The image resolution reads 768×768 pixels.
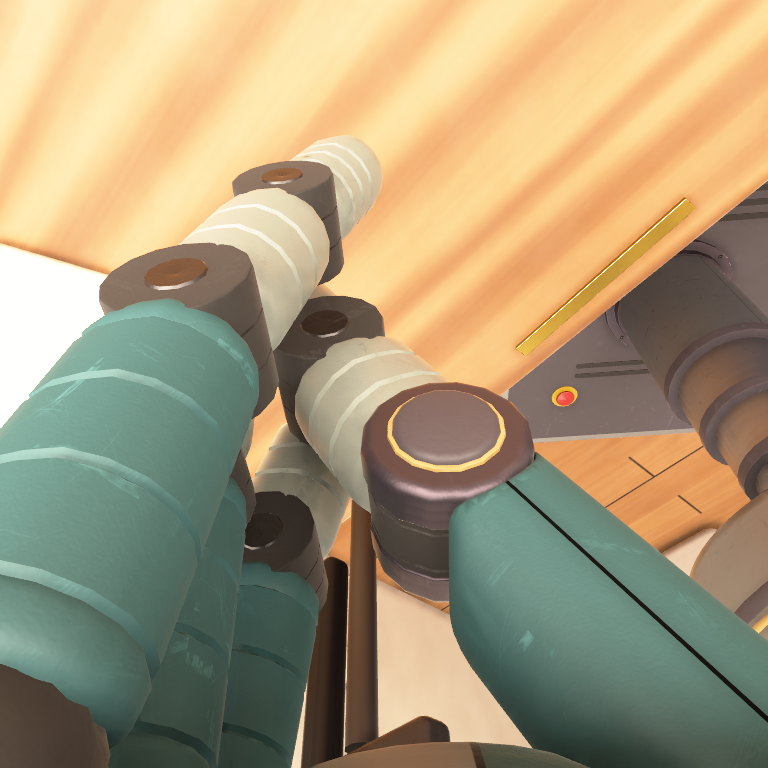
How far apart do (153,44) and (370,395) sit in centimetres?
24.9

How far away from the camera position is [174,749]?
87 mm

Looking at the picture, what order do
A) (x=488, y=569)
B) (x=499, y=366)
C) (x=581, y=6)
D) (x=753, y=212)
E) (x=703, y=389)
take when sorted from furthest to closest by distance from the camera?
1. (x=753, y=212)
2. (x=703, y=389)
3. (x=499, y=366)
4. (x=581, y=6)
5. (x=488, y=569)

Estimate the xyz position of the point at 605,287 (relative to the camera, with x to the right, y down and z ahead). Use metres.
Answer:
(0.137, -0.059, 0.376)

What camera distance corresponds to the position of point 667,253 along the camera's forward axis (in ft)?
1.195

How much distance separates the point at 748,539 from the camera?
0.536 meters

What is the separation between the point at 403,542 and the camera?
12.3 centimetres

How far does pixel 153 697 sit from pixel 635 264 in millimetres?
354

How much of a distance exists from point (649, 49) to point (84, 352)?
1.018 ft

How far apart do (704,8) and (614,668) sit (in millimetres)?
318

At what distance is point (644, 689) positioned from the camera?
81 mm

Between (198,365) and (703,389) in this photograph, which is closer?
(198,365)

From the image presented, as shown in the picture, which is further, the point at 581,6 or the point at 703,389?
the point at 703,389

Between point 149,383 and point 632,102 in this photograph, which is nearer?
point 149,383

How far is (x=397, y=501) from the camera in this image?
11.4cm

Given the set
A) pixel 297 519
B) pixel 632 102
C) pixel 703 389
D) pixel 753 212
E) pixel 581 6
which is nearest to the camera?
pixel 297 519

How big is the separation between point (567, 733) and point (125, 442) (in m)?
0.072

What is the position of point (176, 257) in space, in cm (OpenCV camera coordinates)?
(-4.0, -2.4, 11.8)

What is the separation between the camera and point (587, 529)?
0.328ft

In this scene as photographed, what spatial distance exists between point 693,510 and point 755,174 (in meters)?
1.671

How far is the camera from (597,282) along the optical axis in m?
0.370

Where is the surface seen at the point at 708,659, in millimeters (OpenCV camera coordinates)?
(43, 37, 81)

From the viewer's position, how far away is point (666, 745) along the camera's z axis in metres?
0.077
